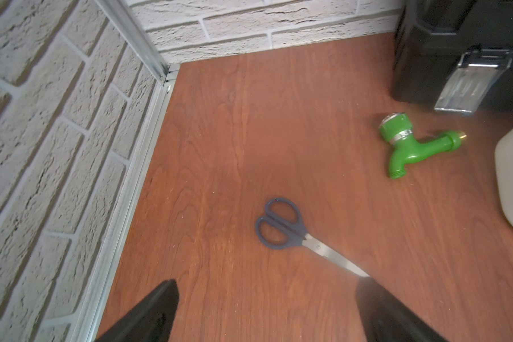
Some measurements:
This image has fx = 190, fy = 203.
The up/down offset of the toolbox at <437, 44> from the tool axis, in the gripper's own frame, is 4.5 in up.
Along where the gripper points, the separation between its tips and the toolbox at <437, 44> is 8.0 in.
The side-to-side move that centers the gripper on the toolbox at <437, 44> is 7.8 in right.
